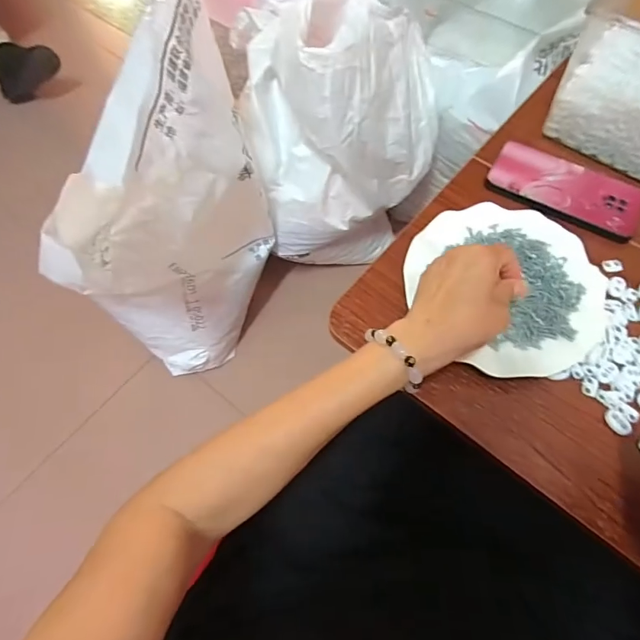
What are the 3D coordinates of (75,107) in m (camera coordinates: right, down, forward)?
(-0.797, -0.695, 1.400)

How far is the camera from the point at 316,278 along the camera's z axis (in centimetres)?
99.2

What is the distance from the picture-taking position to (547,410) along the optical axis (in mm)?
377

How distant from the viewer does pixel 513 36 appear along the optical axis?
0.804 m

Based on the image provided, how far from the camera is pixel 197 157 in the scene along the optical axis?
0.558m

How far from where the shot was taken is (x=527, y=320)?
1.319ft

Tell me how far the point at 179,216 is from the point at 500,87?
0.593 m

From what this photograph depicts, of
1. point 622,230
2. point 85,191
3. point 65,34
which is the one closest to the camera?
point 622,230

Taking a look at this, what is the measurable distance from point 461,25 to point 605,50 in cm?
41.7

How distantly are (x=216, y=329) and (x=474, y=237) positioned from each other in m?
0.572

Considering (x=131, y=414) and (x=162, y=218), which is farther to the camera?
(x=131, y=414)

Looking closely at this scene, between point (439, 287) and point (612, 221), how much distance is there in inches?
10.14

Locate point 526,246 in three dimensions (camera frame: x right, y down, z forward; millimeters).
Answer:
(211, -75, 431)

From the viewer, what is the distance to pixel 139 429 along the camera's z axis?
126.2 cm

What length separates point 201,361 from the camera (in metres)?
0.877

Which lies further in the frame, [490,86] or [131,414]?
[131,414]

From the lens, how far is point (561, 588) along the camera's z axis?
42.6 cm

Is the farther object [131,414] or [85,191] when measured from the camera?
[131,414]

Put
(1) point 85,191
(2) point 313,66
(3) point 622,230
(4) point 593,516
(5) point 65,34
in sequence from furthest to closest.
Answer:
(5) point 65,34 > (2) point 313,66 > (1) point 85,191 > (3) point 622,230 > (4) point 593,516

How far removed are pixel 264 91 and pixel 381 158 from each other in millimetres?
232

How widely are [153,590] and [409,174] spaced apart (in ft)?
2.395

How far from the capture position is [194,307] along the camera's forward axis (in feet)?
2.668

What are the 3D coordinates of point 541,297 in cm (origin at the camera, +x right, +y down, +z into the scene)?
(21.6, -2.3, 41.1)
